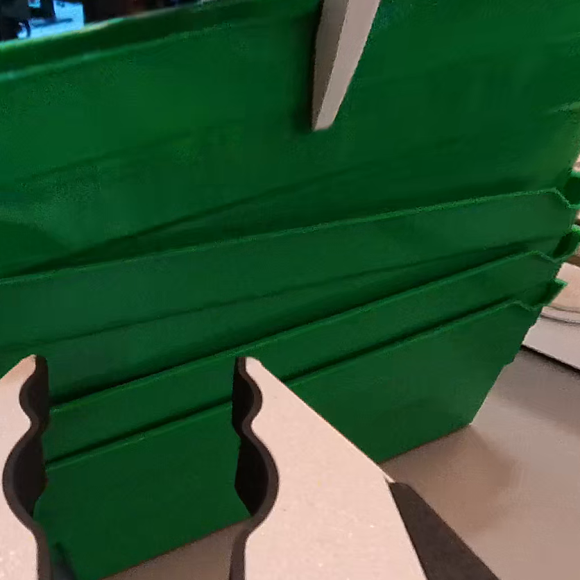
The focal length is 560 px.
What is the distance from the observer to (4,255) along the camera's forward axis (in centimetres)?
15.1

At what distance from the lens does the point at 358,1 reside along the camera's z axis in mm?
184

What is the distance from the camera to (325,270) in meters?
0.230

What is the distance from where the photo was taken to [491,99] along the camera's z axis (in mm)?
248

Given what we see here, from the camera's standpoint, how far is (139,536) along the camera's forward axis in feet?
0.803

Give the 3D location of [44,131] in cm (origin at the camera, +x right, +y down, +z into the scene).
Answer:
(-6.5, -4.1, 14.5)

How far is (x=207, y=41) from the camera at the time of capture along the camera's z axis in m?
0.168

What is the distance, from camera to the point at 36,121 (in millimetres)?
143

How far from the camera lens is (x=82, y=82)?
14.8 centimetres

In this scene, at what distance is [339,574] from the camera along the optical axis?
0.074 m
